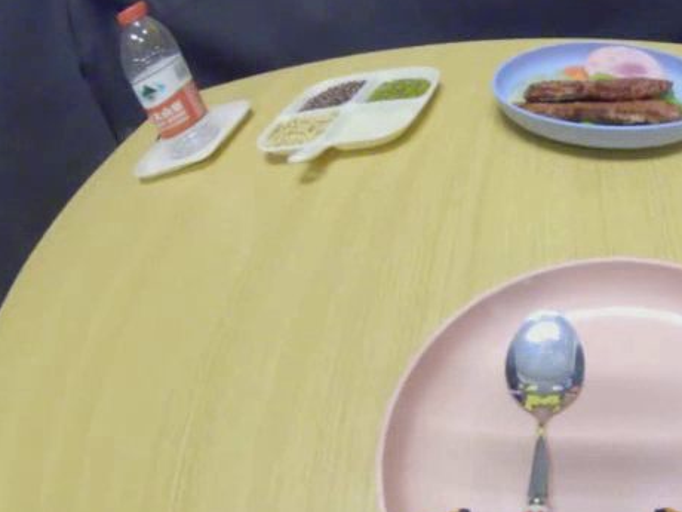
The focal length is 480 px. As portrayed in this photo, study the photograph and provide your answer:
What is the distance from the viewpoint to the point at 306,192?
1.257 ft

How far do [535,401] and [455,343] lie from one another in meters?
0.046

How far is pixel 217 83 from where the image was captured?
33.42 inches

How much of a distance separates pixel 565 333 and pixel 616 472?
0.076 metres

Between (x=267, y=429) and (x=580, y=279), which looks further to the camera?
(x=267, y=429)

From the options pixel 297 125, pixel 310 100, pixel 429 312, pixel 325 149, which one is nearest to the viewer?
pixel 429 312

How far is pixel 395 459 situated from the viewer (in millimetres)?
176

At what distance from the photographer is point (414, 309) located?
0.254 m

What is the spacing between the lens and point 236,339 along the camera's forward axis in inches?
11.45

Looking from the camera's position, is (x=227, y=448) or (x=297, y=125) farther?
(x=297, y=125)

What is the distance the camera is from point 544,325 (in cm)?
20.1

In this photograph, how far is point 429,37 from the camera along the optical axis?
66.4 centimetres

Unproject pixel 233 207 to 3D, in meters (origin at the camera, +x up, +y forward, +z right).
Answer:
(0.049, 0.411, -0.099)

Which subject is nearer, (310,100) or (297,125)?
(297,125)

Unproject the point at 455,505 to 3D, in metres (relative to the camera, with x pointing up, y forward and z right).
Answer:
(-0.112, 0.162, 0.036)

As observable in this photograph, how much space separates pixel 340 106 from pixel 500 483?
40.9 centimetres

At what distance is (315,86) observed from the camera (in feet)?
1.755

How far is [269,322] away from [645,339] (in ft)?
0.696

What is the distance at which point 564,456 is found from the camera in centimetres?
16.0

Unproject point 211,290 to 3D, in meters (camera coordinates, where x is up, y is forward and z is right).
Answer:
(-0.023, 0.337, -0.097)

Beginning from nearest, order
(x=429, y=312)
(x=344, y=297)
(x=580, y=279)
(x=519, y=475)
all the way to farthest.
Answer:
(x=519, y=475) < (x=580, y=279) < (x=429, y=312) < (x=344, y=297)

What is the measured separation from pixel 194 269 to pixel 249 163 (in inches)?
5.82

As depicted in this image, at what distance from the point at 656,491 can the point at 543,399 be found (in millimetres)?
66
